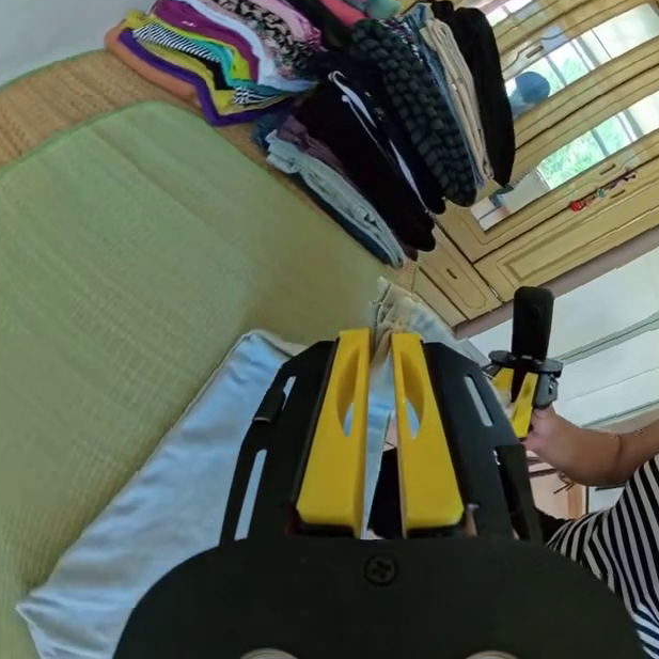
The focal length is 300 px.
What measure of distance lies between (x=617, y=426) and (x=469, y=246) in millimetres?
2639

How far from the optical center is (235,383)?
0.37 meters

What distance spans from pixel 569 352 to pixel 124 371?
229.1 cm

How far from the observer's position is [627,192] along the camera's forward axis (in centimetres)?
85.3

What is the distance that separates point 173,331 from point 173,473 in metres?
0.17

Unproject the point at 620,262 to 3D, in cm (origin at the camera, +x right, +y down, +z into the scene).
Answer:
(148.6, -38.5, 105.6)

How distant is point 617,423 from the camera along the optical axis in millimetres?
1989

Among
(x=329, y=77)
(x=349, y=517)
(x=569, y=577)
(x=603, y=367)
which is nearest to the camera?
(x=569, y=577)

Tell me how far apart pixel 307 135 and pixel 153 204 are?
0.32m

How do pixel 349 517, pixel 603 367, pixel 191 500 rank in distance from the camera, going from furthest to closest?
pixel 603 367 > pixel 191 500 > pixel 349 517

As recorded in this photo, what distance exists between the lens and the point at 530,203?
1168 millimetres

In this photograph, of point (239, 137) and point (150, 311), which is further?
point (239, 137)

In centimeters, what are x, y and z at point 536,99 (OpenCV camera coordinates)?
(80.2, -98.6, 83.1)

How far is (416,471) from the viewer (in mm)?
67

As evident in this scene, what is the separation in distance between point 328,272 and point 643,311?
1944 mm

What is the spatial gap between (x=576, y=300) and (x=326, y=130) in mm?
1625

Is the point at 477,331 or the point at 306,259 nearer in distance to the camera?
the point at 306,259

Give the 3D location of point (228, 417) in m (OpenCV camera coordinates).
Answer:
(-0.125, 0.103, 0.346)

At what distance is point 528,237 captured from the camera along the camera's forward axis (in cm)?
126.7

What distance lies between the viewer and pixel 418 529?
0.06 meters

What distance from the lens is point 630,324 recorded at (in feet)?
4.07

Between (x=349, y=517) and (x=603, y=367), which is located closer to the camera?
(x=349, y=517)

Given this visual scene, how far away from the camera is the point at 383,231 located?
0.64 m
